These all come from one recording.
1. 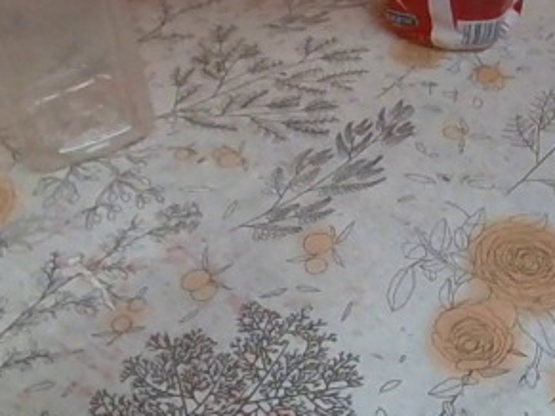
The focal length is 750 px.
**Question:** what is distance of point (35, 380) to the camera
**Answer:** 9.6 inches

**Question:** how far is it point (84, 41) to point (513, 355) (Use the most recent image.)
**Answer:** 7.4 inches

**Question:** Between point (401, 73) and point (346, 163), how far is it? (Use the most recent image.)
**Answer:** 2.8 inches

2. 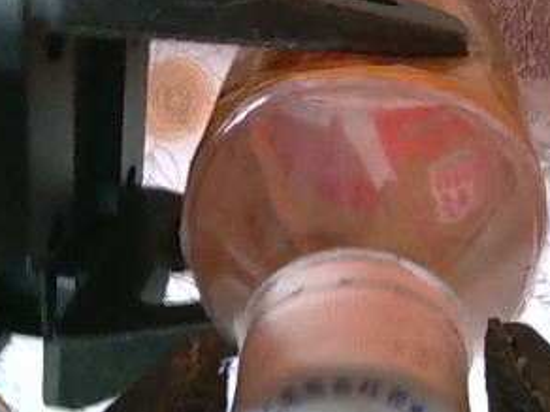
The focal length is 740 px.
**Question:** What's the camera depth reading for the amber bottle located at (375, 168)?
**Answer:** 4.5 inches

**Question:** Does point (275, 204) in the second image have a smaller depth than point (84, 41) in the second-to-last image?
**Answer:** Yes

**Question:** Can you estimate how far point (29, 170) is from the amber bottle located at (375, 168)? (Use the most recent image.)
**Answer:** 2.4 inches

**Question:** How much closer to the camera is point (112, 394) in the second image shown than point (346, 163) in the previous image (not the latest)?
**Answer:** 6.1 inches

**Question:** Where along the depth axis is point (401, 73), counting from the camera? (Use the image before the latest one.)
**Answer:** 14.1 inches

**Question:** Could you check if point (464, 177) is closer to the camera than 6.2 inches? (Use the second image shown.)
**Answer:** Yes

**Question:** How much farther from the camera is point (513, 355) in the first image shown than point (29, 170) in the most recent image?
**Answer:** 4.3 inches

